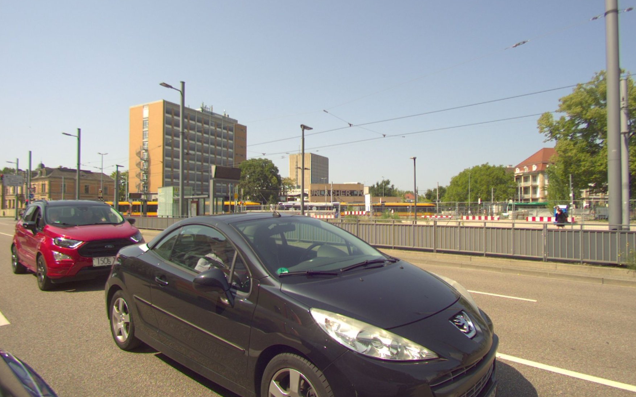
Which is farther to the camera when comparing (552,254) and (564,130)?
(564,130)

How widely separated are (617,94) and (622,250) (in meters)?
3.42

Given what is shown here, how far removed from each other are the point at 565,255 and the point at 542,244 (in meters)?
0.52

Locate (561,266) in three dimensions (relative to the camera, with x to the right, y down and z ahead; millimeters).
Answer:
(5769, 1554, 8541)

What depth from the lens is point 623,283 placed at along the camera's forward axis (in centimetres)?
743

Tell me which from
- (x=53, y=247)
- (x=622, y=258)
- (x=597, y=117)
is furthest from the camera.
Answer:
(x=597, y=117)

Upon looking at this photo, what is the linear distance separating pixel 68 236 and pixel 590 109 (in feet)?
197

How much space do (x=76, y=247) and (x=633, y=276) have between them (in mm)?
10967

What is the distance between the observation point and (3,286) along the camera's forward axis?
6774 mm

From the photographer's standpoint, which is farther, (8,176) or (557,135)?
(557,135)

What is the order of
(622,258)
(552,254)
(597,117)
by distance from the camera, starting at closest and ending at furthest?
(622,258) < (552,254) < (597,117)

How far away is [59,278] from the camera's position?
619 centimetres

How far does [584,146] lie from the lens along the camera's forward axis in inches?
1986

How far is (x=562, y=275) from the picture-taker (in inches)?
321

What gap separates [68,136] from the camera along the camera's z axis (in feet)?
113

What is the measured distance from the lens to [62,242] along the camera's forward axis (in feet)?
20.7

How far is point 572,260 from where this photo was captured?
28.1ft

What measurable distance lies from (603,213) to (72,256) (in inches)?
2734

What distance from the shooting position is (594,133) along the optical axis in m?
51.8

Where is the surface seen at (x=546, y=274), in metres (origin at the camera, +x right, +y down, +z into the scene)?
(5.28, 1.71, 8.33)

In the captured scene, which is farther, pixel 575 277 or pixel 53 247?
pixel 575 277

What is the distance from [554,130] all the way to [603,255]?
5470cm

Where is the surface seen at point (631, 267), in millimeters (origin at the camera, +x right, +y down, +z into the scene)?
(6901, 1472, 7941)
